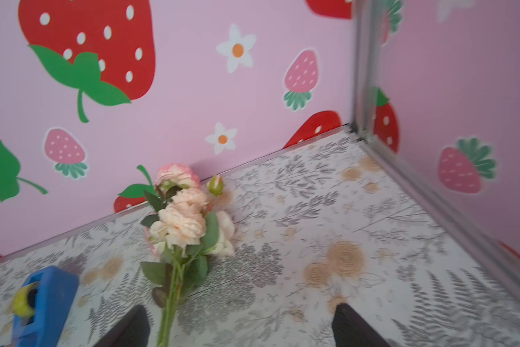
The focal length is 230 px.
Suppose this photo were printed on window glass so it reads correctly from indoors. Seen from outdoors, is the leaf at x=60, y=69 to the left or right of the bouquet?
Right.
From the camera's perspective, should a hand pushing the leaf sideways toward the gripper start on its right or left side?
Left.
